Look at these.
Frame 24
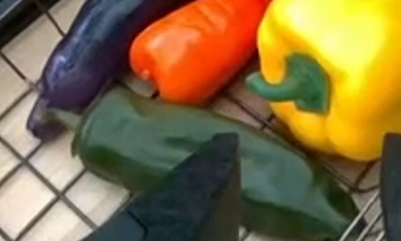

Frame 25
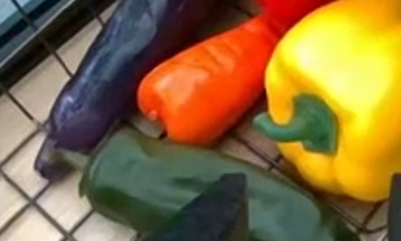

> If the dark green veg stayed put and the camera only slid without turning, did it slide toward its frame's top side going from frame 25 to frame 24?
No
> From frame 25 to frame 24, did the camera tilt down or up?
Down
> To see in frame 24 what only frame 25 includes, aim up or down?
Up
